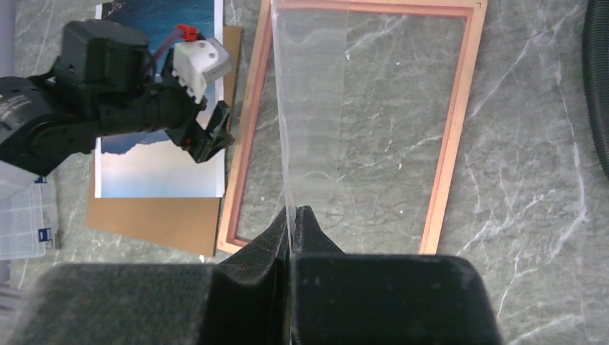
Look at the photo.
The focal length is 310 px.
I'm trying to figure out if the spot at pixel (370, 174) or the spot at pixel (58, 182) is closer to the camera. Which?
The spot at pixel (370, 174)
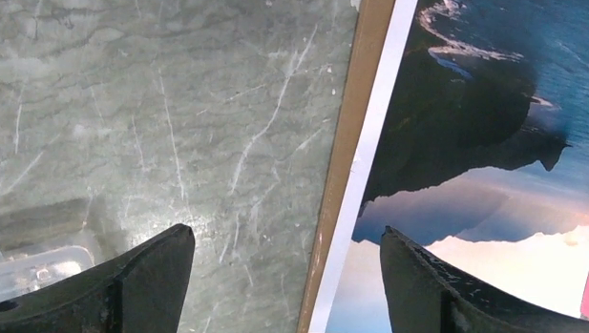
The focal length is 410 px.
I'm trying to figure out if the spot at pixel (87, 180) or the spot at pixel (506, 118) is closer to the camera. Which?
The spot at pixel (87, 180)
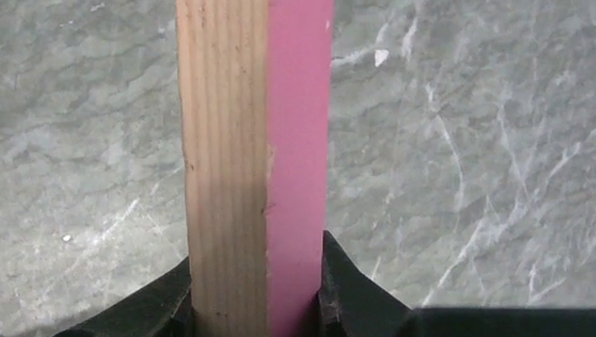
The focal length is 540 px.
I'm trying to figure out if the spot at pixel (243, 75) or the spot at pixel (527, 71) is closer to the camera. Which?
The spot at pixel (243, 75)
